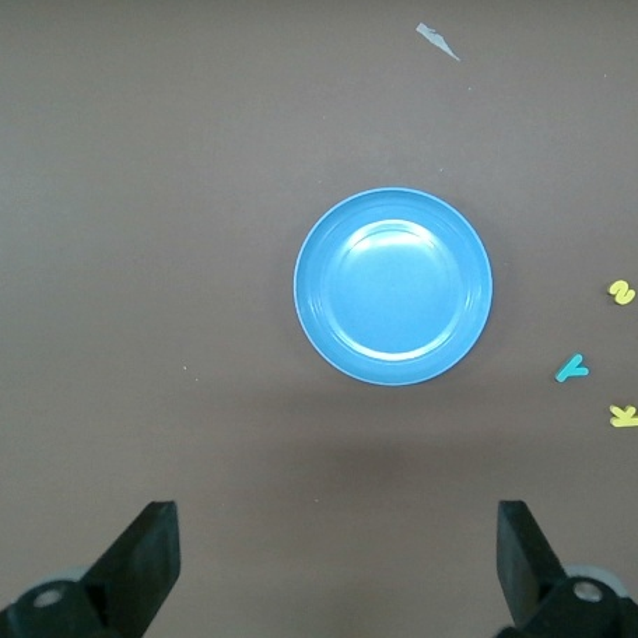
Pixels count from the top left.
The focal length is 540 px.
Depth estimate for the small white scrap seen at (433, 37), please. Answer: The camera is separated from the small white scrap seen at (433, 37) by 54.5 cm.
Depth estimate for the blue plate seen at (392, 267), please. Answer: The camera is separated from the blue plate seen at (392, 267) by 55.7 cm.
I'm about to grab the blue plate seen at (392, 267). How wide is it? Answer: The true width of the blue plate seen at (392, 267) is 19.5 cm.
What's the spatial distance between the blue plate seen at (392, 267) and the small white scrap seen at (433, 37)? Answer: Taking depth into account, the blue plate seen at (392, 267) and the small white scrap seen at (433, 37) are 23.7 cm apart.
